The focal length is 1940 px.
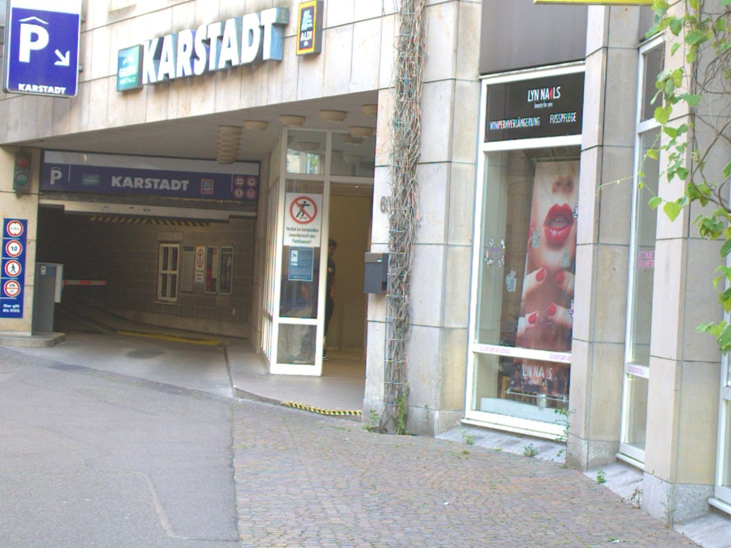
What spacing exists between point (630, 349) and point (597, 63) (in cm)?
269

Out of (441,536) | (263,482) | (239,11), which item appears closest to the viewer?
(441,536)

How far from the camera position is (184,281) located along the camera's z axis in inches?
1539

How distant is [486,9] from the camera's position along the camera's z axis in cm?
1761

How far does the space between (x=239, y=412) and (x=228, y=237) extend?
1655 centimetres

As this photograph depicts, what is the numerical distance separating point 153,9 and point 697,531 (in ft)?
50.7

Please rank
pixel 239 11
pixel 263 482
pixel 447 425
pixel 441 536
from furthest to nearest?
pixel 239 11 > pixel 447 425 > pixel 263 482 > pixel 441 536

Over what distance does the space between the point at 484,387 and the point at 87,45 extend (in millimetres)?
11689

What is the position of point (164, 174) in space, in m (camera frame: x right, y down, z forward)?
(-3.31, -1.62, 31.97)

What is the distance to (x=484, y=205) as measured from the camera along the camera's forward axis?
1765cm

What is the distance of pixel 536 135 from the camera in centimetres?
1692

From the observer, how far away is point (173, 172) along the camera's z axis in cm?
3198

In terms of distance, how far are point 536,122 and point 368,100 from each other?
128 inches

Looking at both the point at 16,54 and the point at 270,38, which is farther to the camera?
the point at 16,54

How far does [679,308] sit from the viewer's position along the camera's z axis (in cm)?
1228

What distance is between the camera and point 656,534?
11672 millimetres

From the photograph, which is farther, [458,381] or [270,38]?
[270,38]

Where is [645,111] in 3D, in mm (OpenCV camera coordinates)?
(2125, -1229, 14774)

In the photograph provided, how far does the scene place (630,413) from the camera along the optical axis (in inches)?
583

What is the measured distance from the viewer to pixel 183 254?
1539 inches

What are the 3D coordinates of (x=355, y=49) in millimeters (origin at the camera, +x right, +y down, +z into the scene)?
(-102, -2272, 19822)

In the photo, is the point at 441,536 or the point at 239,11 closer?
the point at 441,536

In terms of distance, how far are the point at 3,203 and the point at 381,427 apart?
50.0ft
